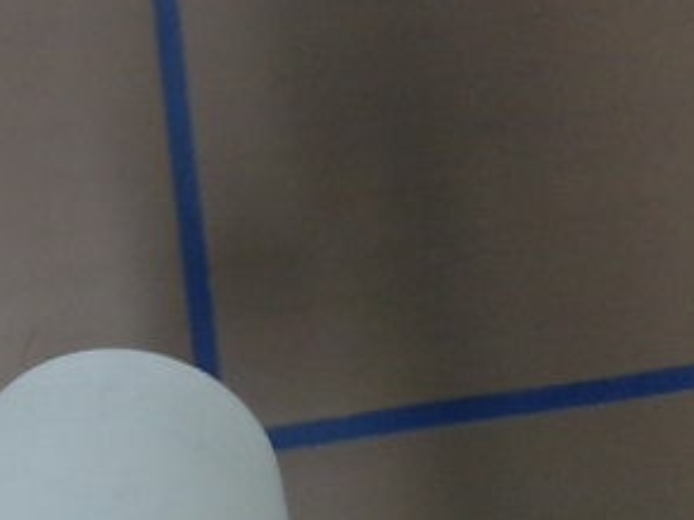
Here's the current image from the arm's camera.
Q1. Camera-to-point at (65, 411) range, in mm? Format: JSON
A1. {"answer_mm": 162}

Q2. Give an estimate of the distance between the point at (65, 411) and the point at (581, 459). I need it in mm. Format: JSON
A2. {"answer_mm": 334}

Q3. Tell me if the point at (60, 514) is farther away than the point at (592, 347). Format: JSON
A3. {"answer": false}

Q4. In this picture, how far from the camera is the point at (48, 20), in mm? Format: JSON
A4. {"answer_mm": 436}

Q5. What is the distance between the camera and the point at (153, 203), in mm? Format: JSON
A5. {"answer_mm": 439}

